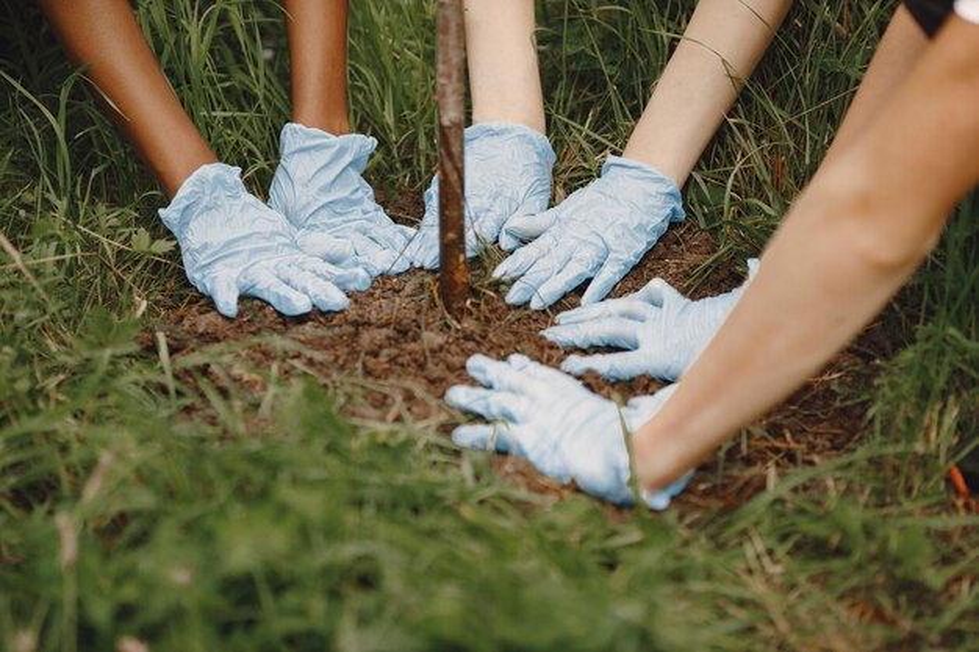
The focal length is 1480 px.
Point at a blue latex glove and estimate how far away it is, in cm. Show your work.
Pixel: (555, 424)
Endpoints: (455, 386), (684, 483)
Apparent size = √((684 - 455)² + (483 - 386)²) = 249 px
Real size ≈ 19.0 cm
Distance = focal length × real size / apparent size = 1480 × 19.0 / 249 = 112.9 cm
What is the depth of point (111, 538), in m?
1.044
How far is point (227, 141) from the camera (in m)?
1.449
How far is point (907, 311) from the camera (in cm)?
121.4
